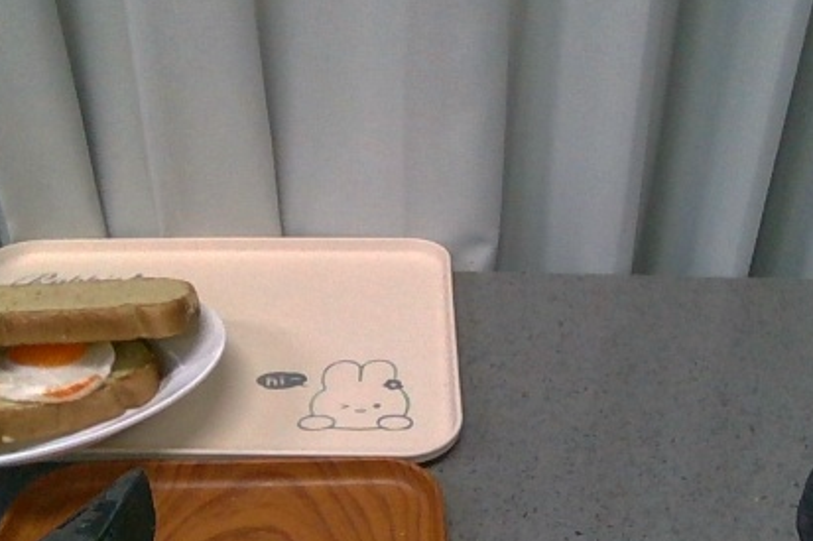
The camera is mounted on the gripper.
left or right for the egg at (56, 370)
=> Compared with the jaws, the egg at (56, 370) is off to the left.
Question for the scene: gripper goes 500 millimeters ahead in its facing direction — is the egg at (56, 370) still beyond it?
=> No
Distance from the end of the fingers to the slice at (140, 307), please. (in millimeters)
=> Right now, the slice at (140, 307) is 369 millimeters from the gripper tips.
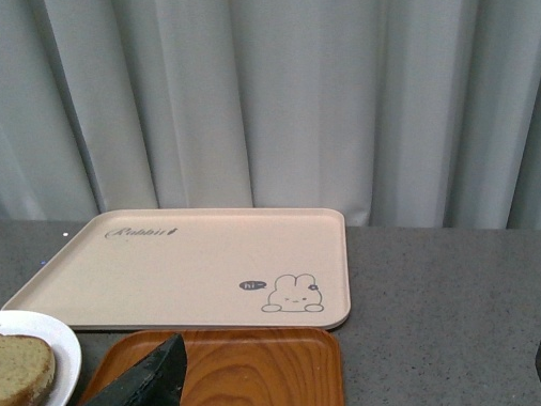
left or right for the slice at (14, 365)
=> Compared with the jaws, the slice at (14, 365) is off to the left.
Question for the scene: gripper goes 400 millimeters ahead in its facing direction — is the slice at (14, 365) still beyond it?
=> No
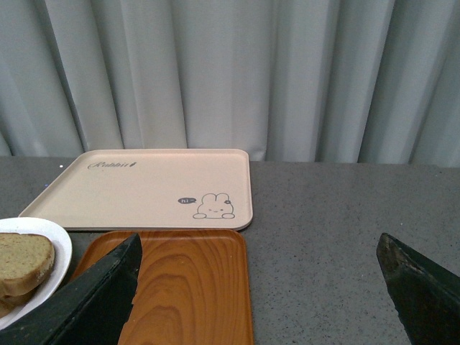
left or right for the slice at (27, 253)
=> Compared with the jaws, the slice at (27, 253) is off to the left.
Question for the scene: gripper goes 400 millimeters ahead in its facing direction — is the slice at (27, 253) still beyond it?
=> No
